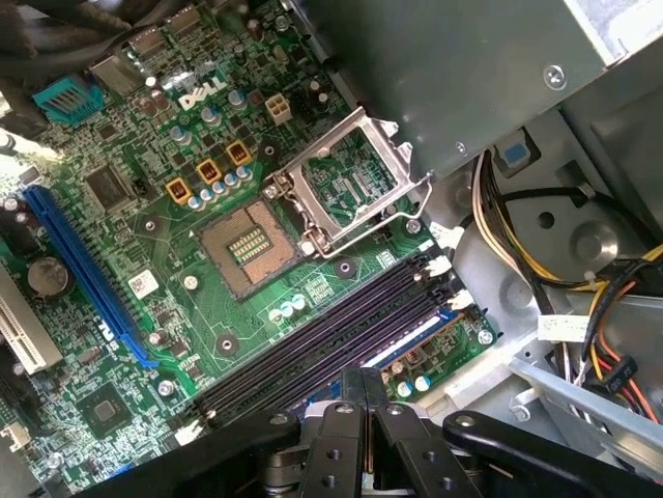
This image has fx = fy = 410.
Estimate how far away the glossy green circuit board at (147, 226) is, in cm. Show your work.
Physical size ≈ 15.7 cm
Edges: (66, 125), (251, 355)
Size in pixels = √((251 − 66)² + (355 − 125)²) = 295 px
Distance = focal length × physical size / size in pixels = 410 × 15.7 / 295 = 21.8 cm
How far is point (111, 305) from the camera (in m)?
0.204
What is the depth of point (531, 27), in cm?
9.4
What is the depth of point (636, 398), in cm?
21.0
